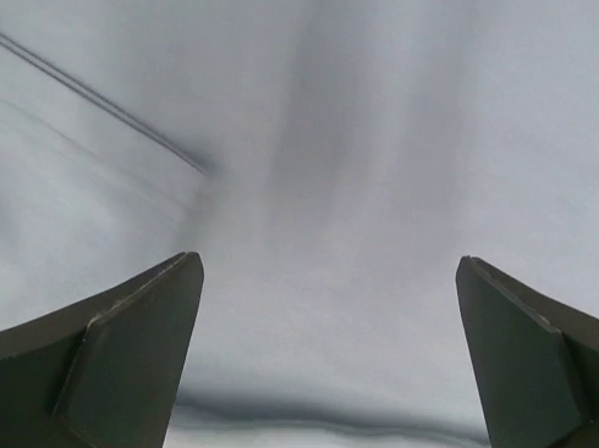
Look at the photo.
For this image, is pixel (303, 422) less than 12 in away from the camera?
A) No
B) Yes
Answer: B
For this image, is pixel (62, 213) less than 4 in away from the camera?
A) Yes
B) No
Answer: B
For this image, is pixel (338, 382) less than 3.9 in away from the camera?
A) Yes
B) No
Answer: B
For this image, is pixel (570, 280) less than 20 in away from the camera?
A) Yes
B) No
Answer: A
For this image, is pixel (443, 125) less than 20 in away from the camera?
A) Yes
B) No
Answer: A
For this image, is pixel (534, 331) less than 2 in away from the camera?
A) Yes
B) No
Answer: B
